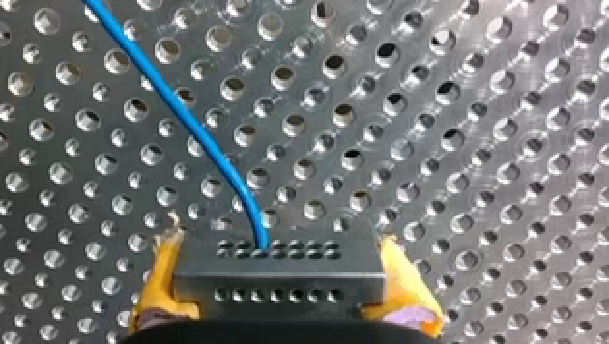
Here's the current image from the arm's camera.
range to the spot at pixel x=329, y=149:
23.7 cm
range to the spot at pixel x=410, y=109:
23.1 cm
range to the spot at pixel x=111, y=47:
21.6 cm
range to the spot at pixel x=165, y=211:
24.9 cm
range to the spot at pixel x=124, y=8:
21.0 cm
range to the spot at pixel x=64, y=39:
21.5 cm
